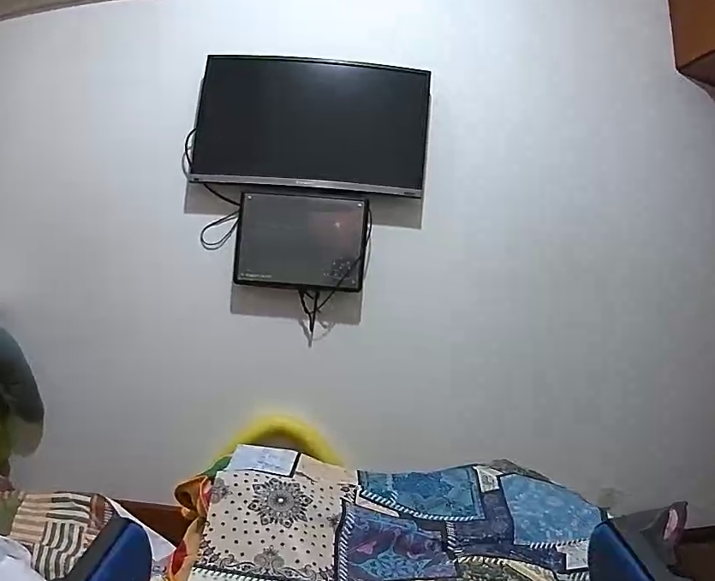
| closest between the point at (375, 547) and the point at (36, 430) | the point at (375, 547) |
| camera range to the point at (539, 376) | 1.75 m |
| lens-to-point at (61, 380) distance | 1.61 m |
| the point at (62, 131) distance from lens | 1.61 m |
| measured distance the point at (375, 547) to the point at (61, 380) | 1.33 m |
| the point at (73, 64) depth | 1.61 m |
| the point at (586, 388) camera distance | 1.77 m |
